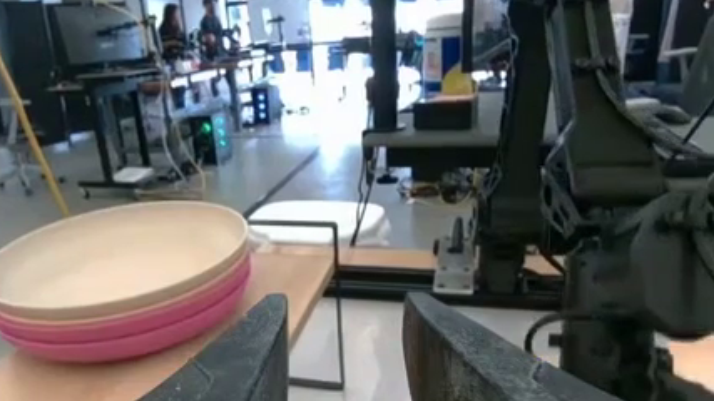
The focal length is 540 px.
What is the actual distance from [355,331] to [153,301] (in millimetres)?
357

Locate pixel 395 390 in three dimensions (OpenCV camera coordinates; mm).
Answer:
(38, 190, 539)

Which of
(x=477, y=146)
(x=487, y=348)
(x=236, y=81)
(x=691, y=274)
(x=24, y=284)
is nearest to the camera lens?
(x=487, y=348)

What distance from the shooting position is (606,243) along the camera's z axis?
1.146 ft

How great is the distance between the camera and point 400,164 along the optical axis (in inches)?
41.37

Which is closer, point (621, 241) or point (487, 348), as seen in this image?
point (487, 348)

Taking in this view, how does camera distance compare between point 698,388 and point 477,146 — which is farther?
point 477,146

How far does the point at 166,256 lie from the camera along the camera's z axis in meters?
0.449

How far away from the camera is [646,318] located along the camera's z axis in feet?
1.032

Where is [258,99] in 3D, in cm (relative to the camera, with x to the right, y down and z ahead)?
(-93.6, -94.7, 507.9)

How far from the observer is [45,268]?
40.5 cm

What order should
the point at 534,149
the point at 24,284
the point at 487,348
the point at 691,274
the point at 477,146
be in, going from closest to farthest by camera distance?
the point at 487,348
the point at 691,274
the point at 24,284
the point at 534,149
the point at 477,146

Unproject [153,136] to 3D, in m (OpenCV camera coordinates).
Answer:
(-1.675, -0.530, 4.321)

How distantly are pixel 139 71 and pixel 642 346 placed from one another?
408.3 cm

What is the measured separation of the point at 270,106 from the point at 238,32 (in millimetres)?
714

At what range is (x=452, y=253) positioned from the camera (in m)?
0.802

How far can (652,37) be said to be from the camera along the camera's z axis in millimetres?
5412

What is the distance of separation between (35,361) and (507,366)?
368mm

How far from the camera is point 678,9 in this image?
207.53 inches

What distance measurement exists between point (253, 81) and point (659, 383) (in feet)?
16.765

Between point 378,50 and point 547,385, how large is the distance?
101.2 centimetres

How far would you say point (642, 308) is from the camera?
1.026 ft

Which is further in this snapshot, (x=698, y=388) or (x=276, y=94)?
(x=276, y=94)
